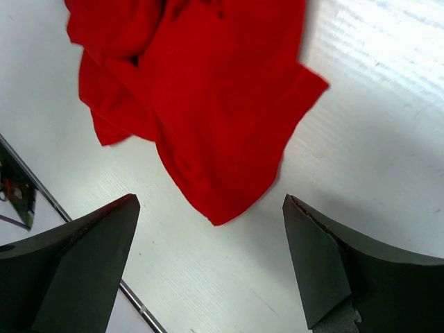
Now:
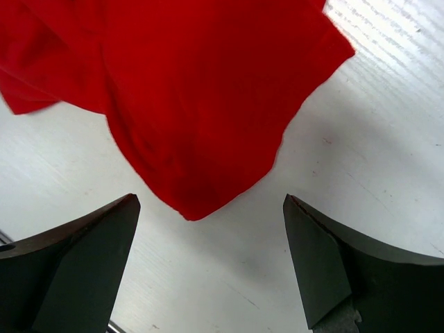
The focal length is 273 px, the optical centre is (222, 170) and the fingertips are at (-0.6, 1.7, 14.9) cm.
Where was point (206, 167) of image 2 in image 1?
[227, 180]
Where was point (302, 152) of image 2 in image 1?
[300, 166]
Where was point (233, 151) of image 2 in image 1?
[245, 166]
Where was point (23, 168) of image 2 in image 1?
[106, 186]
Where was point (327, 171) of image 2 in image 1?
[322, 182]
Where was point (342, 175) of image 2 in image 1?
[335, 185]
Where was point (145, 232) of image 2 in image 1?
[185, 238]
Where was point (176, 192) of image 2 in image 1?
[206, 202]
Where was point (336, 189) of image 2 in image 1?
[333, 197]
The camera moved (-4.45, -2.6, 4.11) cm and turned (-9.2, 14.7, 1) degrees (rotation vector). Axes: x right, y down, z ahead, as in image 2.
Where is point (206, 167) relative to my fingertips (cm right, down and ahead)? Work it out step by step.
Same point in image 1: (227, 180)
Lens distortion: small
Without the rotation = (227, 180) rotated by (9.2, -14.7, -1) degrees = (155, 136)
Parallax in x = 155 - 206 = -51 px
Pixels from centre = 155 - 222 = -67 px
Depth = (focal length * move right - pixels from centre * move ahead) / parallax = (273 * (-4.45) - (-67) * 4.11) / (-51) = (-1214.85 - (-275.37)) / (-51) = -939.48 / (-51) = 18.4 cm
Right of the camera = (x - centre x) * depth / focal length = (206 - 222) * 18.4 / 273 = -1.1 cm
Down from the camera = (y - centre y) * depth / focal length = (167 - 170) * 18.4 / 273 = -0.2 cm
Offset = (right, down, depth) - fingertips = (-1.1, -0.2, 18.4) - (-0.6, 1.7, 14.9) = (-0.5, -1.9, 3.5) cm
Would the fingertips close on that exact spot? no
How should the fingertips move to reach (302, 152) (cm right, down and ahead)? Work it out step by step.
Same point in image 1: (300, 166)
Lens distortion: small
Without the rotation = (300, 166) rotated by (9.2, -14.7, -1) degrees = (228, 122)
Parallax in x = 228 - 302 = -74 px
Pixels from centre = 228 - 222 = 6 px
Depth = (focal length * move right - pixels from centre * move ahead) / parallax = (273 * (-4.45) - 6 * 4.11) / (-74) = (-1214.85 - 24.66) / (-74) = -1239.51 / (-74) = 16.8 cm
Right of the camera = (x - centre x) * depth / focal length = (302 - 222) * 16.8 / 273 = 4.9 cm
Down from the camera = (y - centre y) * depth / focal length = (152 - 170) * 16.8 / 273 = -1.1 cm
Offset = (right, down, depth) - fingertips = (4.9, -1.1, 16.8) - (-0.6, 1.7, 14.9) = (5.5, -2.8, 1.9) cm
Would the fingertips close on that exact spot? no
